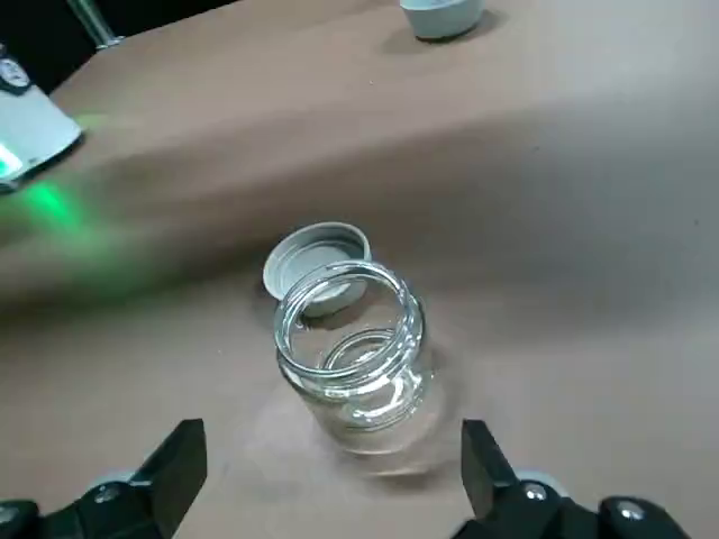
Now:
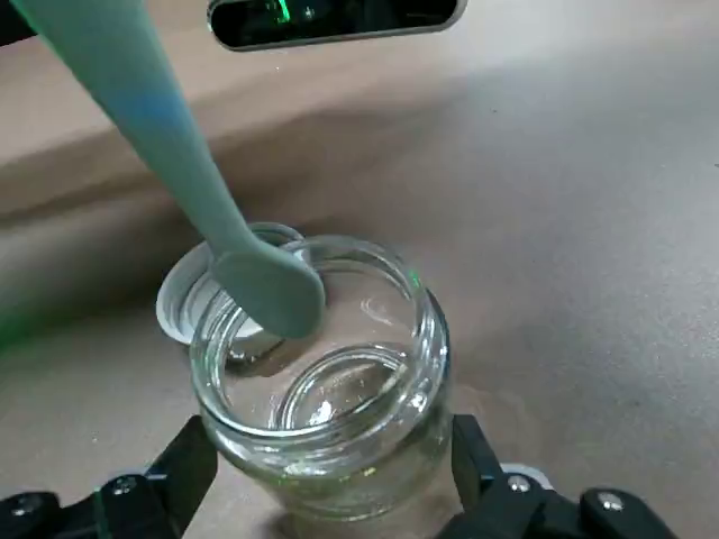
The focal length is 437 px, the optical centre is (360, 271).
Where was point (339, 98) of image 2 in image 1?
[416, 120]
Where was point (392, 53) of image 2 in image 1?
[469, 81]
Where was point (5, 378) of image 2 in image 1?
[164, 305]
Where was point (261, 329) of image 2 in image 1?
[327, 300]
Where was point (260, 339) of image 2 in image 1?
[325, 306]
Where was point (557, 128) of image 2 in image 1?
[581, 175]
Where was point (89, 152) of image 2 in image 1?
[219, 142]
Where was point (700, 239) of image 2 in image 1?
[651, 284]
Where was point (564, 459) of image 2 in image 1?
[499, 412]
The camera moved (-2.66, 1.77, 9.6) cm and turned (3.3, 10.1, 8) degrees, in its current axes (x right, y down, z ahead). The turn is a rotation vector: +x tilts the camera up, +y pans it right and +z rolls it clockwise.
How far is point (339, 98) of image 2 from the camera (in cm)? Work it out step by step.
Same point in image 1: (416, 120)
Lens distortion: small
Corrected for the turn = (416, 120) rotated by (-3.3, -10.1, -8) degrees = (319, 147)
Shift in y = 147 − 98 = 49 px
Pixels from centre = 147 − 271 = -124 px
Depth = (focal length × move down − pixels from centre × move ahead) / shift = (437 × 1.77 − (-124) × 9.6) / 49 = (773.49 − (-1190.4)) / 49 = 1963.89 / 49 = 40.1 cm
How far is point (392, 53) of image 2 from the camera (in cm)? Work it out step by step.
Same point in image 1: (469, 81)
Lens distortion: small
Corrected for the turn = (469, 81) rotated by (-3.3, -10.1, -8) degrees = (364, 107)
Shift in y = 107 − 53 = 54 px
Pixels from centre = 107 − 271 = -164 px
Depth = (focal length × move down − pixels from centre × move ahead) / shift = (437 × 1.77 − (-164) × 9.6) / 54 = (773.49 − (-1574.4)) / 54 = 2347.89 / 54 = 43.5 cm
